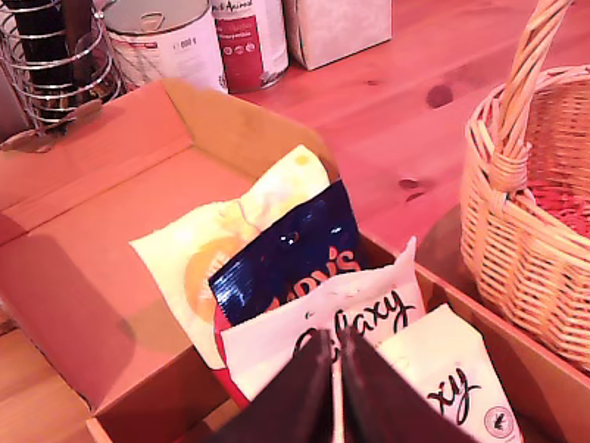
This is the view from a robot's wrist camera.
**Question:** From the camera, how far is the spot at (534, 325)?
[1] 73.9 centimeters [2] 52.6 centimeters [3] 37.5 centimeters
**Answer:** 3

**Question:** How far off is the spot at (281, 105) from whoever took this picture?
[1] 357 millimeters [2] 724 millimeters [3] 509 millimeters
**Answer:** 2

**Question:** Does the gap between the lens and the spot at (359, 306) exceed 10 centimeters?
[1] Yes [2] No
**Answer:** 1

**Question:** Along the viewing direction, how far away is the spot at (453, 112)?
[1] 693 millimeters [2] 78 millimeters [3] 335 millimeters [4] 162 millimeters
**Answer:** 1

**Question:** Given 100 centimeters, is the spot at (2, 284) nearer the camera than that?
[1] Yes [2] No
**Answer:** 1

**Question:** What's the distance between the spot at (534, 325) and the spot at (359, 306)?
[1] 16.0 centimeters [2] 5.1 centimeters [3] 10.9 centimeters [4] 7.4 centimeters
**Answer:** 3

